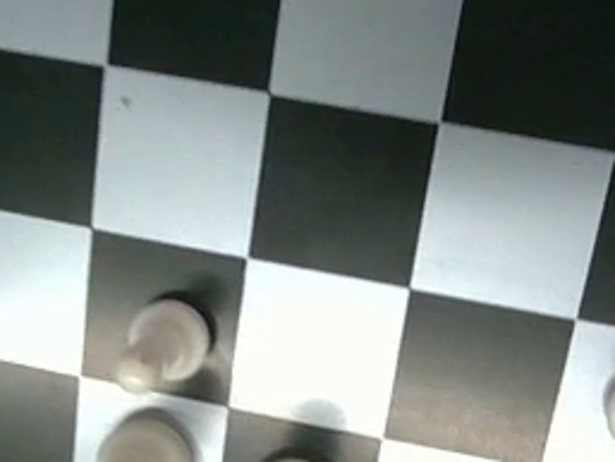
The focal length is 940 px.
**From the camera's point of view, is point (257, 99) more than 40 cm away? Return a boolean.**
False

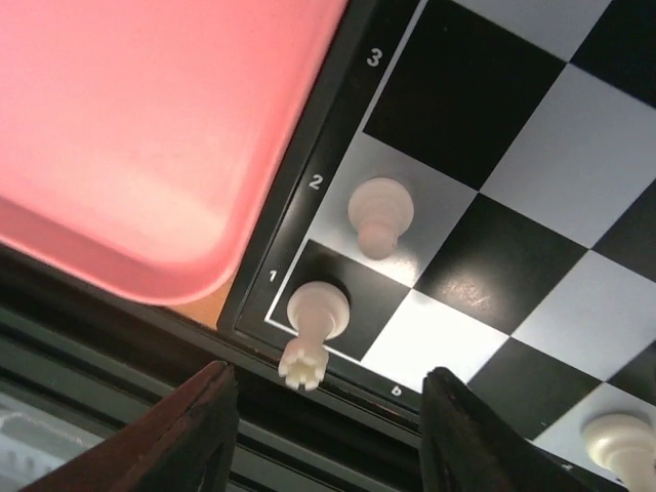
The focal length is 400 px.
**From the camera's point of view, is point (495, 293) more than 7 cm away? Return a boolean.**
True

